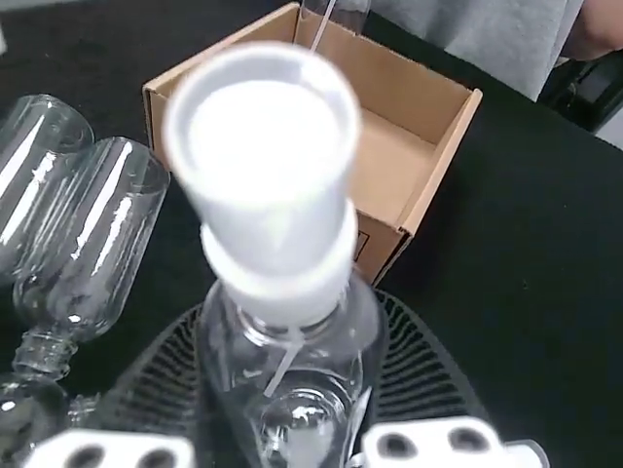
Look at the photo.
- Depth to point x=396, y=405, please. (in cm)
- around 8.8 cm
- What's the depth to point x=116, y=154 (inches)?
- around 8.4 in
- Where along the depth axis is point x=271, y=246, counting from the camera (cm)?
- around 6.4 cm
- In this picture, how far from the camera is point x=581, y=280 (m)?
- around 0.279 m
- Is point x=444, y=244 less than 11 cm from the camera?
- no
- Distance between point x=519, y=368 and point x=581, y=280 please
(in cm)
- around 8.8 cm
